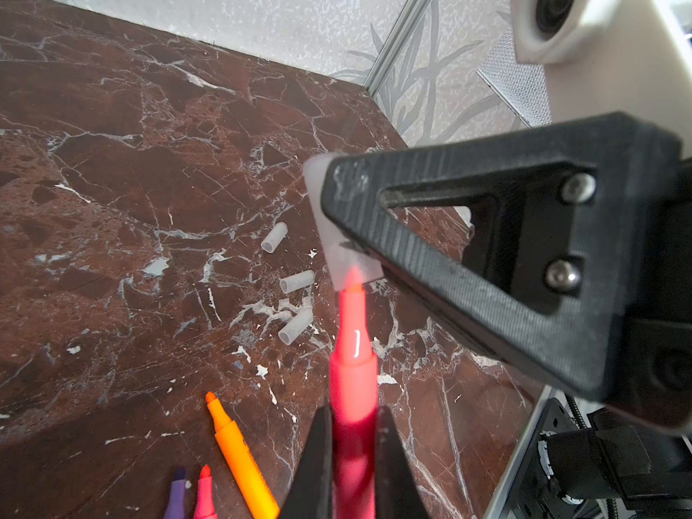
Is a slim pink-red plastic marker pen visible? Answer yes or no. yes
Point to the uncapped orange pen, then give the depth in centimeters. <241, 454>, 21 centimeters
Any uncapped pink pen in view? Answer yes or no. yes
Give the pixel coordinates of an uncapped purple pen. <175, 497>
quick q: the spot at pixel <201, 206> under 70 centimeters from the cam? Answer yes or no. yes
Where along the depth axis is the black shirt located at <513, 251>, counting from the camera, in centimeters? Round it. This photo doesn't show any black shirt.
